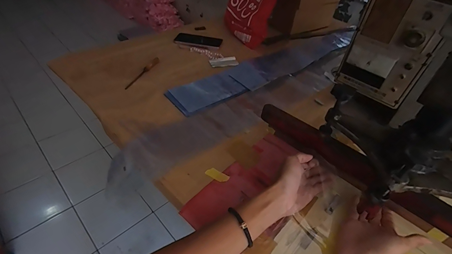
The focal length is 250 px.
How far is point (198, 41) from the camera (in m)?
0.884
